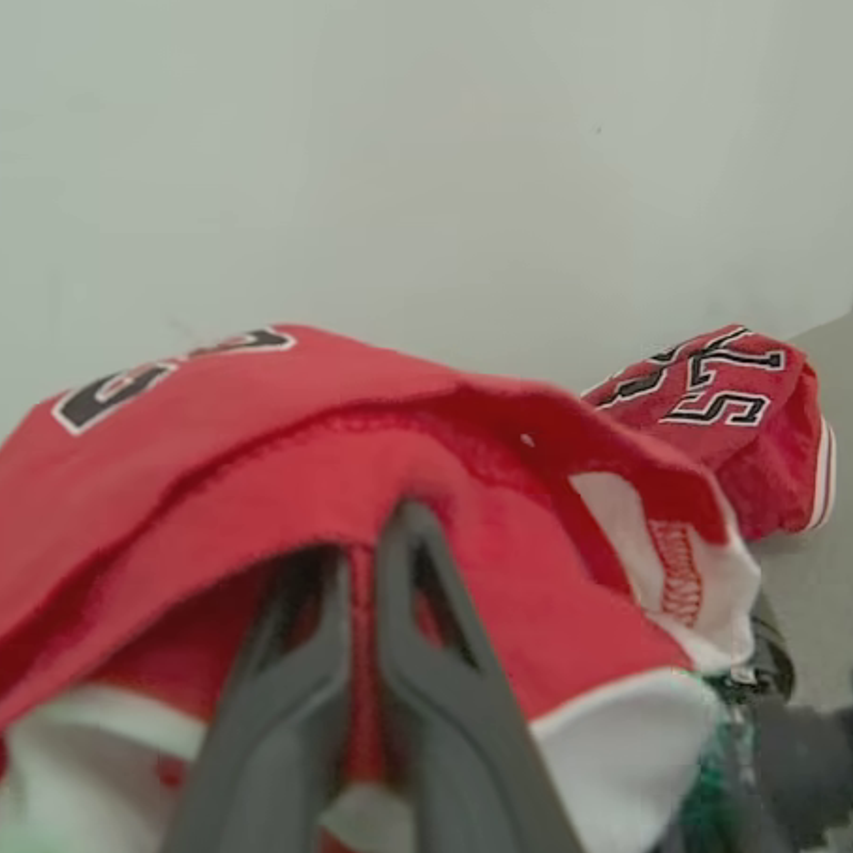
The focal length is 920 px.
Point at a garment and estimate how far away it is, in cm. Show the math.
Position in the image: (720, 393)
Edges: (665, 350), (831, 495)
Size in pixels = √((831 − 665)² + (495 − 350)²) = 220 px
Physical size ≈ 13.9 cm
Depth = focal length × physical size ÷ size in pixels = 920 × 13.9 ÷ 220 = 58.1 cm
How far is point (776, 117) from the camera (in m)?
1.243
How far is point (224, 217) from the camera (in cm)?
74.3
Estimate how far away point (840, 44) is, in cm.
127.9
